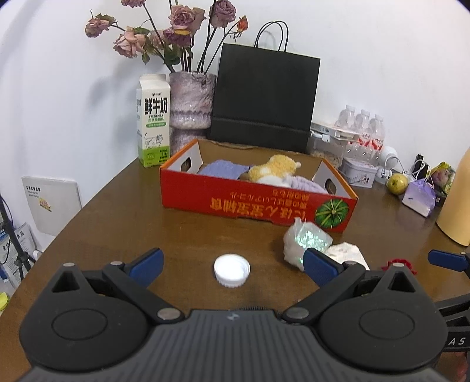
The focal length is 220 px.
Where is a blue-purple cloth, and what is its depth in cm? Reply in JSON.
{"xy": [223, 170], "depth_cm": 44.7}
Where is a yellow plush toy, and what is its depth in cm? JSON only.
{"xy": [273, 170], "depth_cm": 40.8}
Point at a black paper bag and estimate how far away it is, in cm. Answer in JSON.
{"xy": [264, 97], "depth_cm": 49.6}
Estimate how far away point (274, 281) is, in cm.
24.4
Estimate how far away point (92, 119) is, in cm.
61.3
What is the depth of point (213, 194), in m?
0.335
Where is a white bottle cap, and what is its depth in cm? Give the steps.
Position in the image: (232, 270)
Endpoints: (213, 270), (250, 270)
Apparent size = 250 − 213 = 37 px
Real size ≈ 4.0 cm
Depth = focal length × real size ÷ apparent size = 220 × 4.0 ÷ 37 = 23.8 cm
